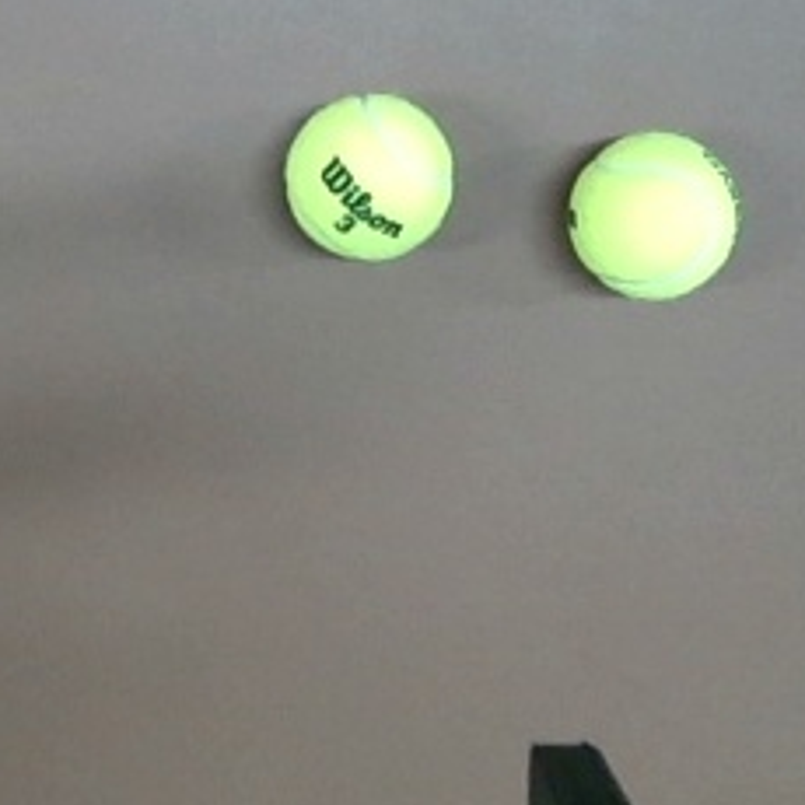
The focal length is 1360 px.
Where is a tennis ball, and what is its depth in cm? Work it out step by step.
Pixel: (372, 166)
Opposite edges: (285, 178), (449, 178)
Span in pixels = 449 - 285 = 164 px
Physical span: about 6.4 cm
Depth = focal length * physical span / span in pixels = 1360 * 6.4 / 164 = 53.1 cm
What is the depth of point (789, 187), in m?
0.581
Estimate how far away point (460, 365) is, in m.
0.600
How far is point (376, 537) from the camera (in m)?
0.616
